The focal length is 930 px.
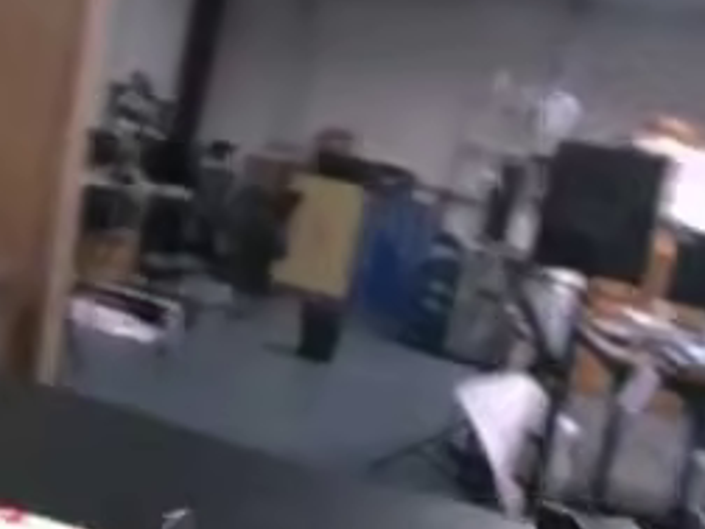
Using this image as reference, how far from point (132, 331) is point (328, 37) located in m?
3.824

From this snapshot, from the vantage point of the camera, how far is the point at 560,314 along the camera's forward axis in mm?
3813

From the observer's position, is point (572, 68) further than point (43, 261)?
Yes

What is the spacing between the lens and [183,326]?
17.927 ft

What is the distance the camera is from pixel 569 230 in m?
2.298

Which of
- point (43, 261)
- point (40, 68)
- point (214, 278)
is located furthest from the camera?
point (214, 278)

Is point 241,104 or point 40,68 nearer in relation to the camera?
point 40,68

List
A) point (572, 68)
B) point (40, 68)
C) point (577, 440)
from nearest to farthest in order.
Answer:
point (40, 68)
point (577, 440)
point (572, 68)

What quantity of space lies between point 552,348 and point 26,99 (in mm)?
2775

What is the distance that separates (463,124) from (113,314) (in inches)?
149.85

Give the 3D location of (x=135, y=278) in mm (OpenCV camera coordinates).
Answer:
(-1364, 92, 5745)

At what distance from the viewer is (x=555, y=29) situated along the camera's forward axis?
7572 mm

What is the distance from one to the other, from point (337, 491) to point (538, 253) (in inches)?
70.78

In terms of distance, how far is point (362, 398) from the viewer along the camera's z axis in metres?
4.703

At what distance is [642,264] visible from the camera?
2.169 meters

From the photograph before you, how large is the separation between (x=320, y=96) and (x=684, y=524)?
5203mm

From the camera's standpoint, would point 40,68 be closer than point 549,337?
Yes

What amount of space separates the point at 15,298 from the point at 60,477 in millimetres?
853

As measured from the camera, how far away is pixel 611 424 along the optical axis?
2178 mm

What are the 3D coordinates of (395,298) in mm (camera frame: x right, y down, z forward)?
(362, 295, 7893)

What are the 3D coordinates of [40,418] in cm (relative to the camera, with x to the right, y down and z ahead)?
(-21.8, 10.8, 63.2)

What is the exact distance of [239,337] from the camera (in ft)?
18.338

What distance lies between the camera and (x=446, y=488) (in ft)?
11.321
